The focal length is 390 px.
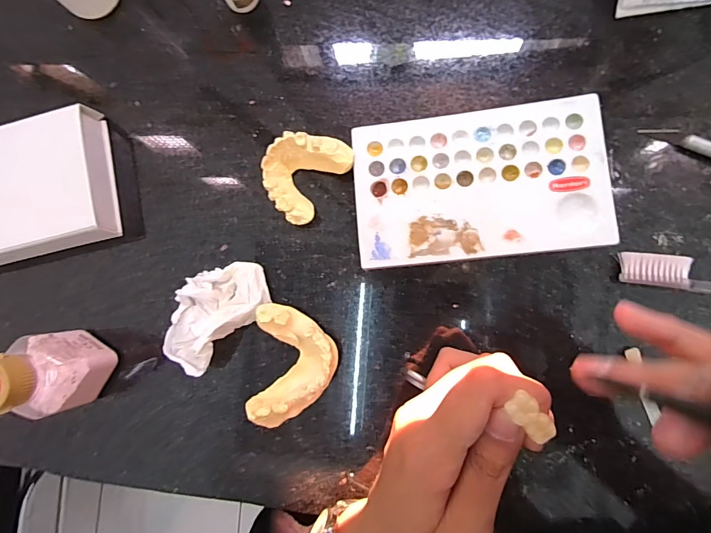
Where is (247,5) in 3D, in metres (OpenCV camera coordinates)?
(-0.078, -0.189, 0.285)

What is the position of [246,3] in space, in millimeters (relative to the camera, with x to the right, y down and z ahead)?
(-77, -187, 279)

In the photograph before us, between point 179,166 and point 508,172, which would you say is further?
point 179,166

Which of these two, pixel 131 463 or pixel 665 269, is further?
pixel 131 463

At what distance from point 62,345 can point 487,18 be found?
0.352 metres

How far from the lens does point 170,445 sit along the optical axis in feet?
0.881

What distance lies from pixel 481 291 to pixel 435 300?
0.097ft

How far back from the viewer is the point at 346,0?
27.9 cm

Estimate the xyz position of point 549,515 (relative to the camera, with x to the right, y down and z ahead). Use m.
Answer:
(0.116, 0.149, 0.235)

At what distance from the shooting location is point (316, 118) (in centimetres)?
27.7

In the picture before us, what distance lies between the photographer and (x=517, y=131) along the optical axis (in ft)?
0.810

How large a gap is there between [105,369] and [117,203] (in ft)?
0.392

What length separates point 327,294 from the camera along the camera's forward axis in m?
0.266

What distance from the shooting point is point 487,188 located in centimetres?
24.7

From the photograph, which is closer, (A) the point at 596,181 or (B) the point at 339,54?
(A) the point at 596,181

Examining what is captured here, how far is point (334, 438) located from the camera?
0.848 ft

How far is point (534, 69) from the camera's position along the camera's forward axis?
25.9 centimetres

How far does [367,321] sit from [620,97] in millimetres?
215

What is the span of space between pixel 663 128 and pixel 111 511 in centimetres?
143.3

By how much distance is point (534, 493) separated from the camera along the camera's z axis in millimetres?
237

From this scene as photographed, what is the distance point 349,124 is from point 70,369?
0.781ft
